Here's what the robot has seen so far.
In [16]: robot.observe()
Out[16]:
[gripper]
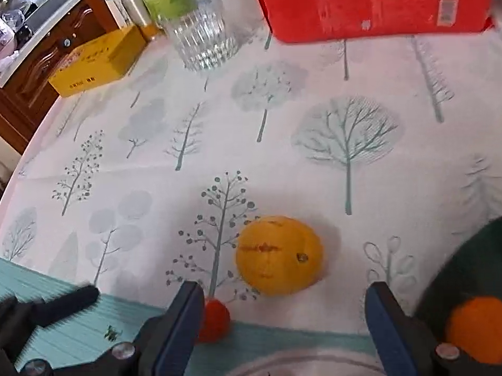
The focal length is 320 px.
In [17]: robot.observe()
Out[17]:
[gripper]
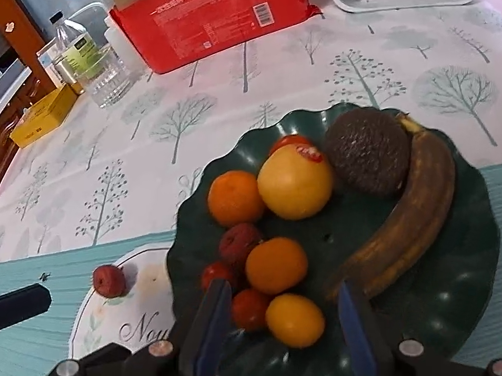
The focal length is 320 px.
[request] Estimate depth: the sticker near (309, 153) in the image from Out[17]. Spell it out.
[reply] Nine inches
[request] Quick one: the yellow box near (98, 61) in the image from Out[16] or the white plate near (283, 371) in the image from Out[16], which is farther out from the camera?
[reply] The yellow box
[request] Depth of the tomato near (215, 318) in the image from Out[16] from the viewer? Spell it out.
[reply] Eight inches
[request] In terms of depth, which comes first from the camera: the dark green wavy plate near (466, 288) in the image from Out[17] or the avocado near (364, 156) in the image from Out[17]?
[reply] The dark green wavy plate
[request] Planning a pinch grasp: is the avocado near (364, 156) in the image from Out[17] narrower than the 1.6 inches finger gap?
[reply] Nope
